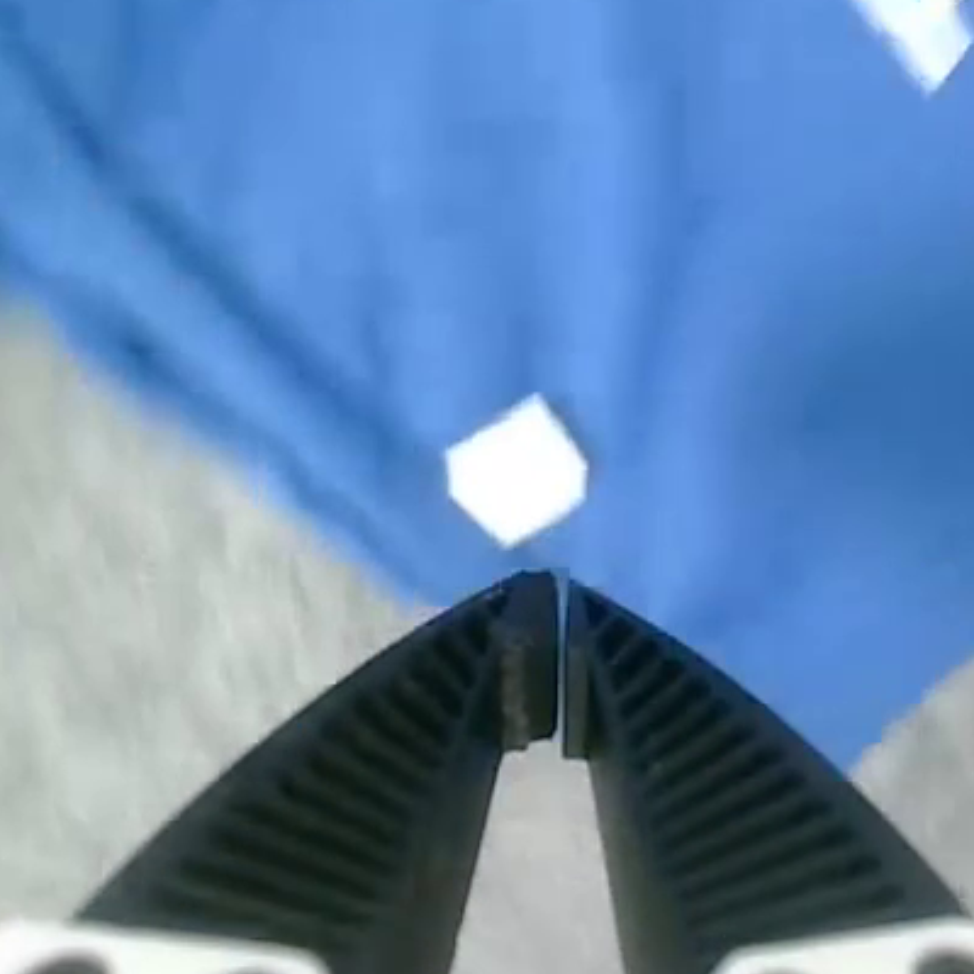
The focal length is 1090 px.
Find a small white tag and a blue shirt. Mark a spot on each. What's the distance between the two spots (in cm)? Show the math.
Small white tag: pixel (517, 468), depth ~ 17.3 cm
Blue shirt: pixel (680, 213), depth ~ 15.9 cm
Difference across the image ~ 4.5 cm
Depth difference = 17.3 - 15.9 = 1.4 cm
Distance = sqrt(difference across the image**2 + depth difference**2) = sqrt(4.5**2 + 1.4**2) = 4.7 cm
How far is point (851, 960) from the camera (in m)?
0.073
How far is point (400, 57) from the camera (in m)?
0.152
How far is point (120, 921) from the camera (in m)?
0.077
